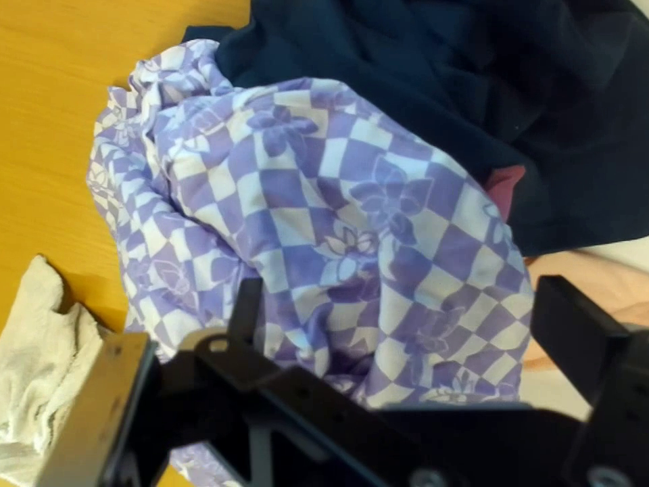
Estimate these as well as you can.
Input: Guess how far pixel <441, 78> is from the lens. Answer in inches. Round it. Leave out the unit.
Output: 8
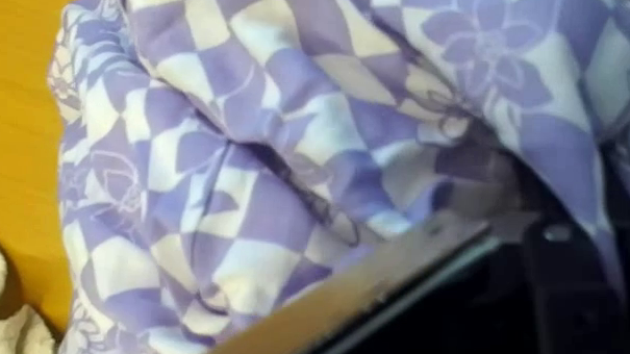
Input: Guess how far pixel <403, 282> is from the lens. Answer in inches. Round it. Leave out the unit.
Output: 4
